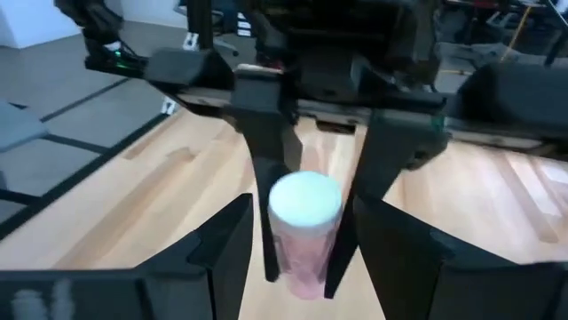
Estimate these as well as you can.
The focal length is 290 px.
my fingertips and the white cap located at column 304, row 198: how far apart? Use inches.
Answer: 0.2 in
